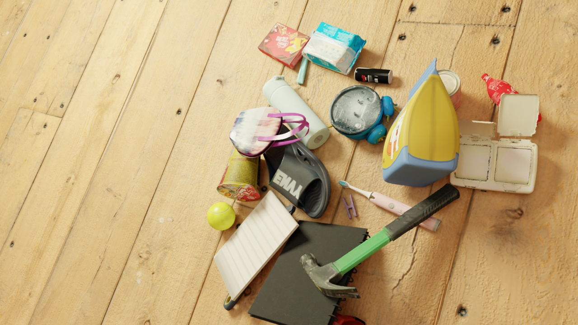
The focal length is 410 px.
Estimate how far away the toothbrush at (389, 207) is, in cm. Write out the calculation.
Edges: (338, 182), (439, 226)
Physical size parallel to the image plane ≈ 22.4 cm
Size in pixels = √((439 − 338)² + (226 − 182)²) = 110 px
Depth = focal length × physical size ÷ size in pixels = 410 × 22.4 ÷ 110 = 83.5 cm
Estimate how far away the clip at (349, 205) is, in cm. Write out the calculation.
Edges: (349, 194), (356, 216)
Physical size parallel to the image plane ≈ 4.9 cm
Size in pixels = √((356 − 349)² + (216 − 194)²) = 23 px
Depth = focal length × physical size ÷ size in pixels = 410 × 4.9 ÷ 23 = 87.3 cm
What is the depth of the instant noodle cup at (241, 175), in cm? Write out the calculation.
Edges: (236, 149), (236, 199)
Physical size parallel to the image plane ≈ 11.7 cm
Size in pixels = 199 − 149 = 50 px
Depth = focal length × physical size ÷ size in pixels = 410 × 11.7 ÷ 50 = 95.9 cm
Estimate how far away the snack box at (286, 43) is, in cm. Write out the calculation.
Edges: (265, 36), (301, 57)
Physical size parallel to the image plane ≈ 10.8 cm
Size in pixels = √((301 − 265)² + (57 − 36)²) = 42 px
Depth = focal length × physical size ÷ size in pixels = 410 × 10.8 ÷ 42 = 105.4 cm
